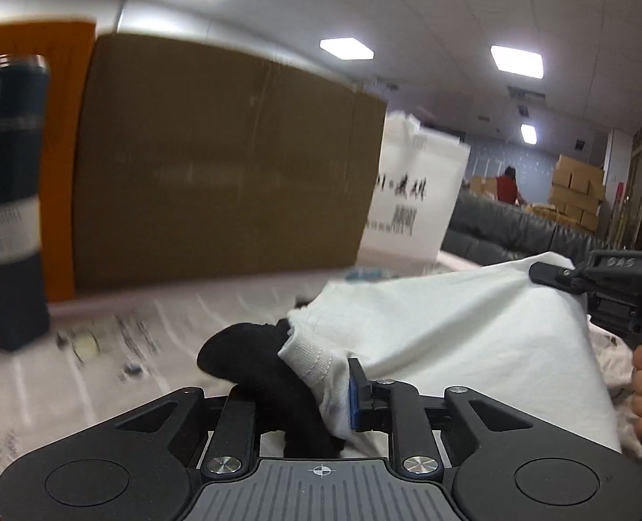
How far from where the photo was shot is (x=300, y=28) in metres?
3.390

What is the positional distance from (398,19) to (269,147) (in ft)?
11.101

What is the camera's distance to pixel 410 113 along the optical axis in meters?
5.300

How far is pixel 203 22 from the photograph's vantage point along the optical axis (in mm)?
3083

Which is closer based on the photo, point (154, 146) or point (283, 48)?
point (154, 146)

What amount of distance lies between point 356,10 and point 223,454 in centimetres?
369.4

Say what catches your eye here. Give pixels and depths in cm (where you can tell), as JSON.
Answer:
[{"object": "big brown cardboard box", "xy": [223, 169], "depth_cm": 35.4}, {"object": "white printed bag", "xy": [412, 200], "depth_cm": 61.1}, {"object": "white garment", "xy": [448, 335]}, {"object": "dark bottle", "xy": [8, 210]}, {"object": "black cloth", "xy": [250, 362]}]

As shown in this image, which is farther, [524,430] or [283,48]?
[283,48]

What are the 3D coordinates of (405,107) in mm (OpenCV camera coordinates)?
(1440, -2666, 5226)

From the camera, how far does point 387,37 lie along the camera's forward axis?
3197 millimetres

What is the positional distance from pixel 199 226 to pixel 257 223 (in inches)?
2.95

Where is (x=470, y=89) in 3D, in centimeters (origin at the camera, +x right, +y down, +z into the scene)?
(216.7, -254.6, 409.9)

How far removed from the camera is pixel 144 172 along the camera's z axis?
0.978 ft

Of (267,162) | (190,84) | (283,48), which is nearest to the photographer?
(190,84)

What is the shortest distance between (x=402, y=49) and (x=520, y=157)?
2.803 meters

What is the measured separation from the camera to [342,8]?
8.826ft

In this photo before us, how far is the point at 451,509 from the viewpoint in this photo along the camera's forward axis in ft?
0.140

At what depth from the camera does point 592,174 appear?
8.574 feet
